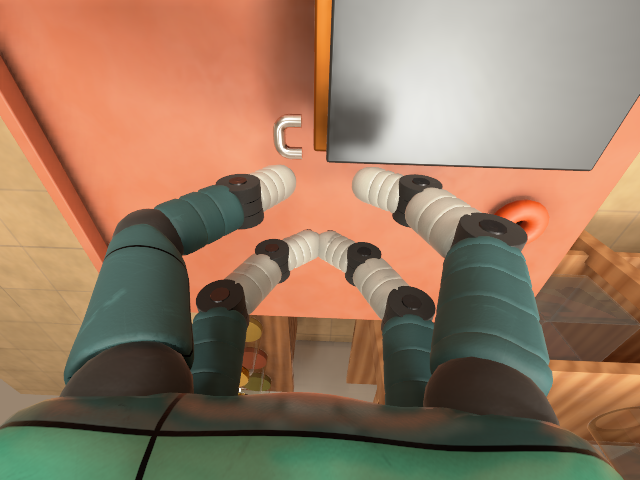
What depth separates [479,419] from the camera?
0.035m

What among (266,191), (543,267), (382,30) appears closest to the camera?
(266,191)

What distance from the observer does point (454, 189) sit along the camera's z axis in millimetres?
310

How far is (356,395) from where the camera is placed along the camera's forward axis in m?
1.597

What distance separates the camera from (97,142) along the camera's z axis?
292mm

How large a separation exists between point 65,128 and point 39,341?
264.9 cm

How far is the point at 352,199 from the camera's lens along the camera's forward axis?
32.2 cm

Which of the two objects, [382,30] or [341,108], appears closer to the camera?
[382,30]

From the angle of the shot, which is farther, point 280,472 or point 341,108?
point 341,108

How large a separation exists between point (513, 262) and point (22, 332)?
9.706 ft

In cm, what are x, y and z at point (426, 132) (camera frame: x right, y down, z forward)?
(6.0, -6.0, 15.1)

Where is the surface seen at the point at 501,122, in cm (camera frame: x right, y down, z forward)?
(9.9, -6.4, 14.7)

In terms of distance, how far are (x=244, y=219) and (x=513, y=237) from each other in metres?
0.086

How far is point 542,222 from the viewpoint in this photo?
30.5 cm

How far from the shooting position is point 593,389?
0.640 metres

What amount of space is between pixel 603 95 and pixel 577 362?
747 mm

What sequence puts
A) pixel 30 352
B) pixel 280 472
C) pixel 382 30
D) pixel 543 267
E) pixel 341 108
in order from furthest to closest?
1. pixel 30 352
2. pixel 543 267
3. pixel 341 108
4. pixel 382 30
5. pixel 280 472

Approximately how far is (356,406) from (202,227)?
0.228 ft

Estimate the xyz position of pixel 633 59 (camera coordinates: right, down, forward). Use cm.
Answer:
(15.0, -8.6, 12.9)

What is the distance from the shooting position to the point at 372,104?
0.144 meters

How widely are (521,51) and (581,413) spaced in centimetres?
100.1

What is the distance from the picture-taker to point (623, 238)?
1309 mm

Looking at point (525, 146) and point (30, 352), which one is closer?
point (525, 146)
